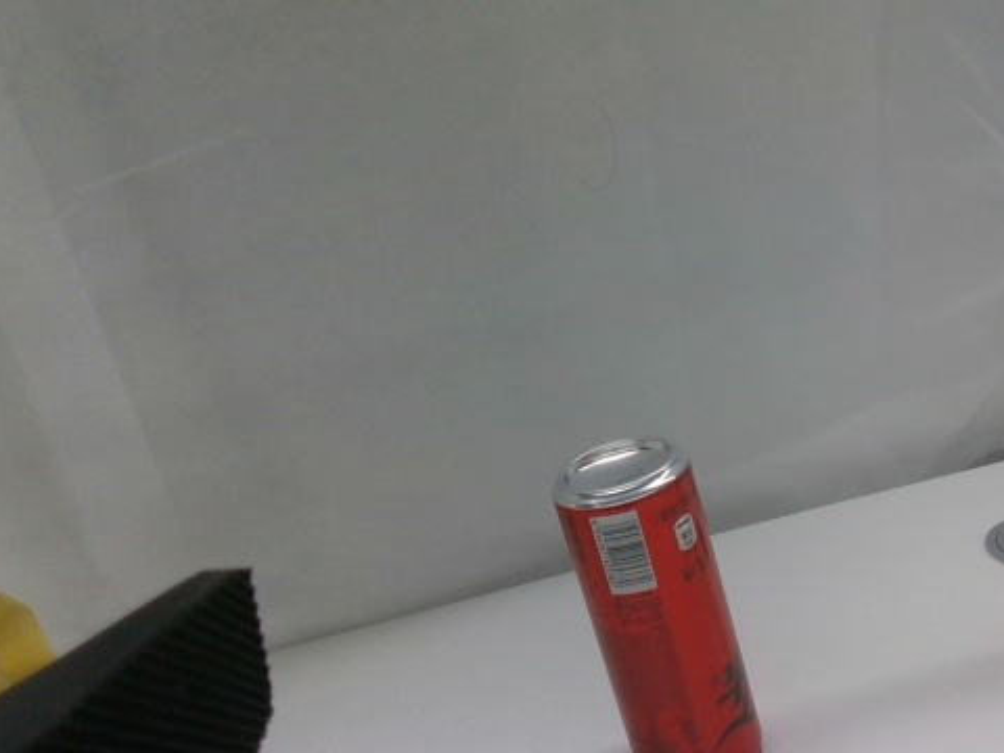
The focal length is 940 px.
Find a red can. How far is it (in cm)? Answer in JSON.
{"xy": [628, 500], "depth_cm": 33.5}
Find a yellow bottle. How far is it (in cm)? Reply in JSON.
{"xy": [5, 651], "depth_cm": 44.7}
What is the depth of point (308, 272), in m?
0.555
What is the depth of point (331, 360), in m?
0.571
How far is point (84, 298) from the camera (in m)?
0.544
